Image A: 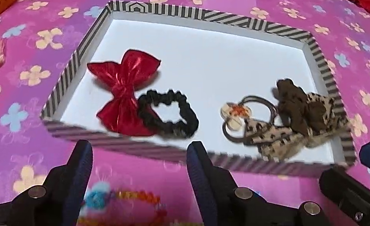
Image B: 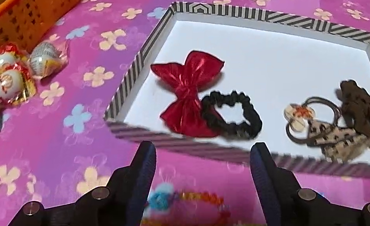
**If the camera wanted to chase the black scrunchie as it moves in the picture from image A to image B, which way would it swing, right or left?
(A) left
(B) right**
(B)

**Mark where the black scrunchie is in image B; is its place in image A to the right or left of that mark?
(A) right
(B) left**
(B)

